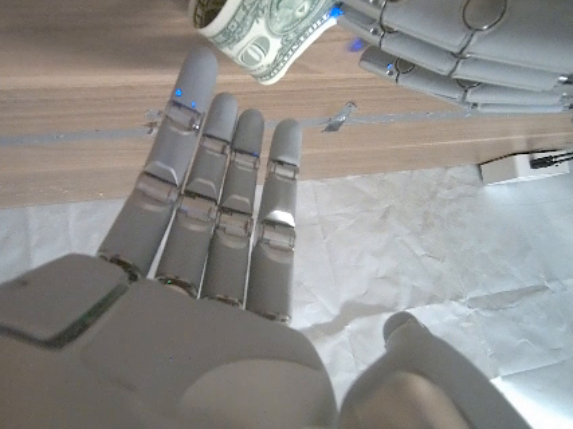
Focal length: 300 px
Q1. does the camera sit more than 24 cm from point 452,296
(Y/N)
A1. Y

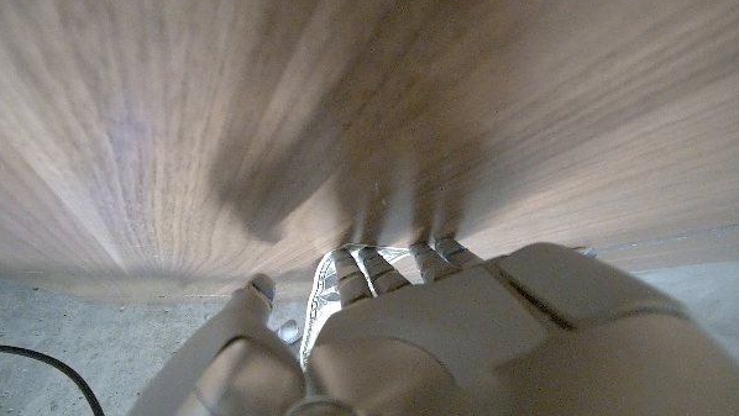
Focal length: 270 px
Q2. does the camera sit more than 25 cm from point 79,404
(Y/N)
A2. Y

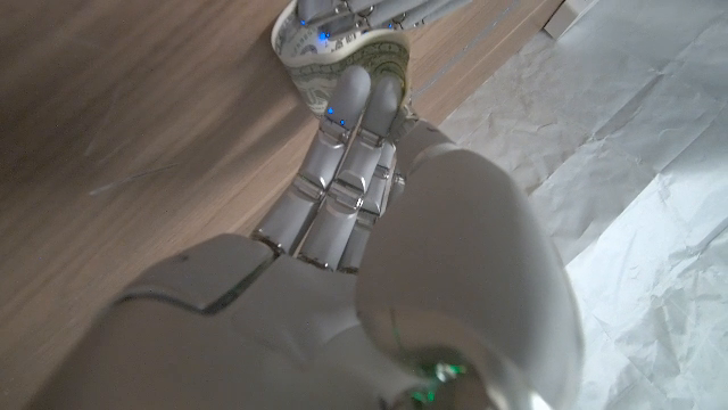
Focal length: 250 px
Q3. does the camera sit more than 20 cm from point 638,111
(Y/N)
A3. Y

